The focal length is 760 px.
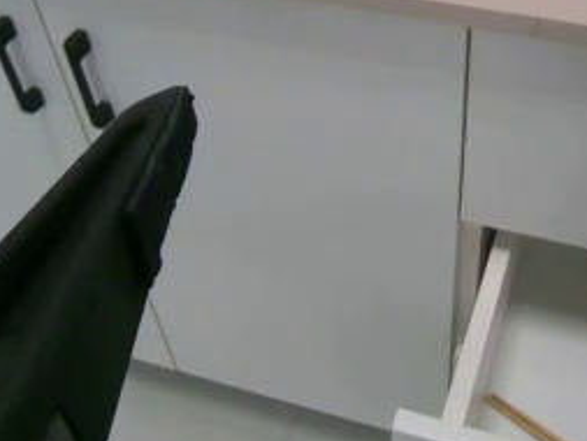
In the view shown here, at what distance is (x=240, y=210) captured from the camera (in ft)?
2.577

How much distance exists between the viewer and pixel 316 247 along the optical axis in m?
0.784

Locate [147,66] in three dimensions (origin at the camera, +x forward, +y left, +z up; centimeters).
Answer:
(69.0, 12.5, 13.6)

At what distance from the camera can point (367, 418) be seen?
0.995 m

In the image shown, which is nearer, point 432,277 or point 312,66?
point 312,66

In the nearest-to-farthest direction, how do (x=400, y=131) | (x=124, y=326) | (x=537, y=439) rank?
(x=124, y=326)
(x=400, y=131)
(x=537, y=439)

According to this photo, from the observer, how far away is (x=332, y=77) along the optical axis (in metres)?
0.616

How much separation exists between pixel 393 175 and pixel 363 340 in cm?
26.6

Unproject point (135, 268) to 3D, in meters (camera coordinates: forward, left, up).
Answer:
(0.113, 0.021, -0.006)

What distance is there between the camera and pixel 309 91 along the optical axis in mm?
637

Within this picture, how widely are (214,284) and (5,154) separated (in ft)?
0.848

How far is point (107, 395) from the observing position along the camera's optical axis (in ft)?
0.345

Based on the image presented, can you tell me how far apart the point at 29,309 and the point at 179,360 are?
993 millimetres

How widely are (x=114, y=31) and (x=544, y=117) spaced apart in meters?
0.369

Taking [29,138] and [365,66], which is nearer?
[365,66]

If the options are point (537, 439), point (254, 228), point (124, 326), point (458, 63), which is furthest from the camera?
point (254, 228)

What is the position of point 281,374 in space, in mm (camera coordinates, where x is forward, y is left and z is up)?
(992, 11, -191)

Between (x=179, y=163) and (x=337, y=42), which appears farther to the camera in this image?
(x=337, y=42)

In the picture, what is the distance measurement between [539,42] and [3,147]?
58.8 centimetres

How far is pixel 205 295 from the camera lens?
3.034 feet

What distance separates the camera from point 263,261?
834mm

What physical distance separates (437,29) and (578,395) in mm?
416

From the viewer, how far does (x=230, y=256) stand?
2.785 feet
